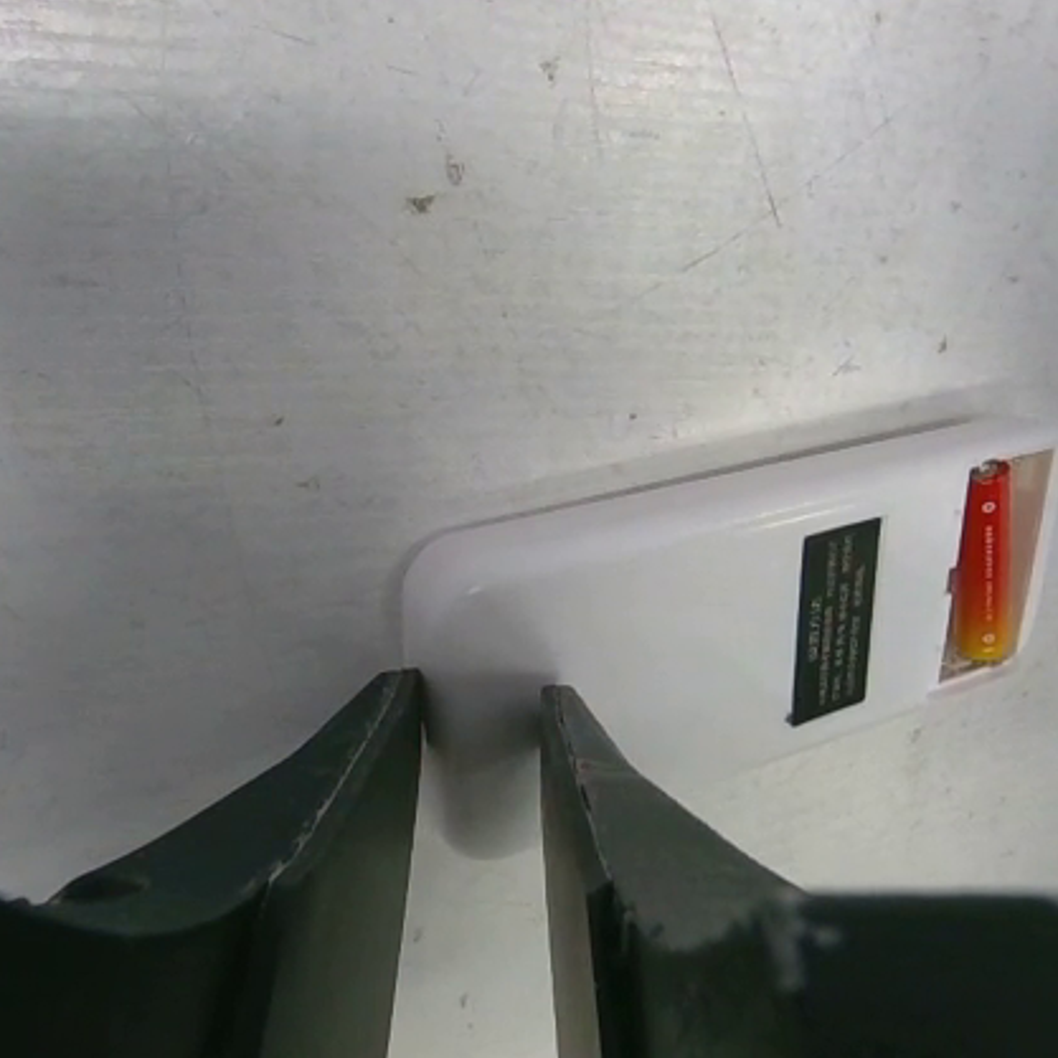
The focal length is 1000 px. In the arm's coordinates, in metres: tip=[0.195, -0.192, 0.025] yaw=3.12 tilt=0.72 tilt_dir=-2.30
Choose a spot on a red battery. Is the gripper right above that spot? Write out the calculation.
Red battery: at (985, 531)
Where the gripper would land: (470, 696)
Offset right in the picture ≈ 0.107 m
Offset up in the picture ≈ 0.012 m
Picture right, in the arm's axes = (cos(yaw), sin(yaw)) = (cos(3.12), sin(3.12)) = (-1.000, 0.022)
Picture up, in the arm's axes = (-sin(yaw), cos(yaw)) = (-0.022, -1.000)
Move = offset right × picture right + offset up × picture up = 0.107 × (-1.000, 0.022) + 0.012 × (-0.022, -1.000) = (-0.107, -0.010) m
New position = tip + move = (0.195, -0.192) + (-0.107, -0.010) = (0.088, -0.202) m
Length of the move = √((-0.107)² + (-0.010)²) = 0.107 m
Lined up (within 0.02 m)? 0.107 ≥ 0.02, so no
